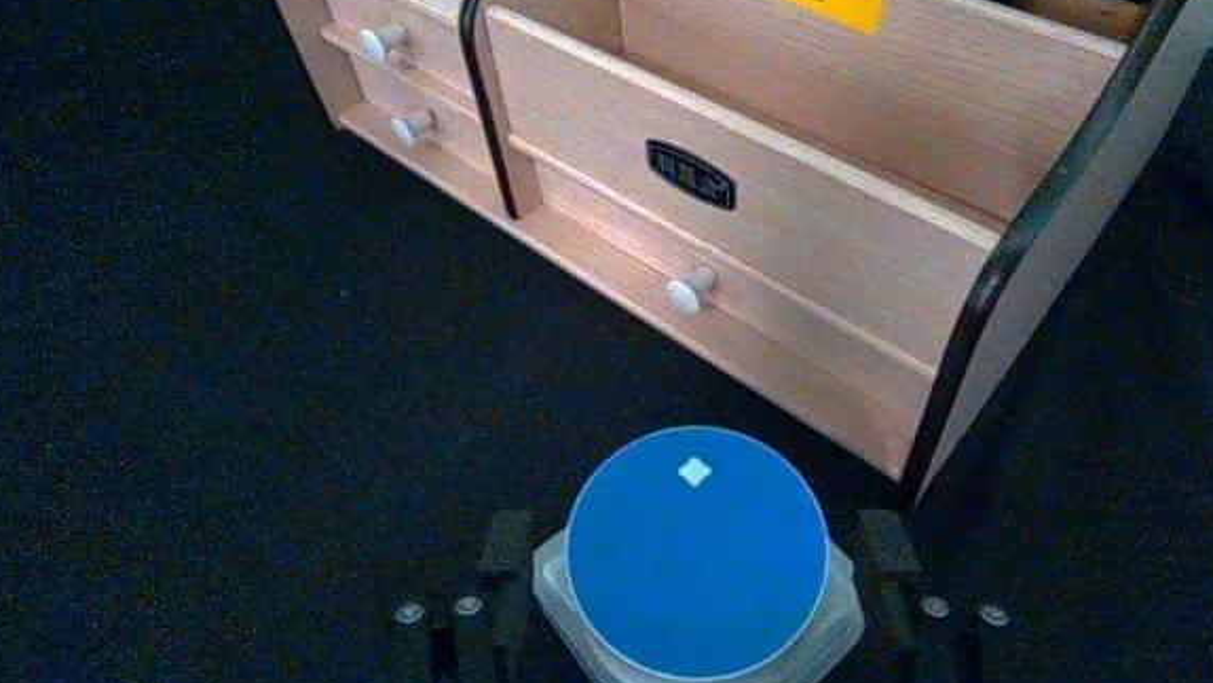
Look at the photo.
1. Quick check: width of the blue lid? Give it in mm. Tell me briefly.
51 mm, roughly.
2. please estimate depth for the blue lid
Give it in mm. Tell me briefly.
The camera is 164 mm from the blue lid.
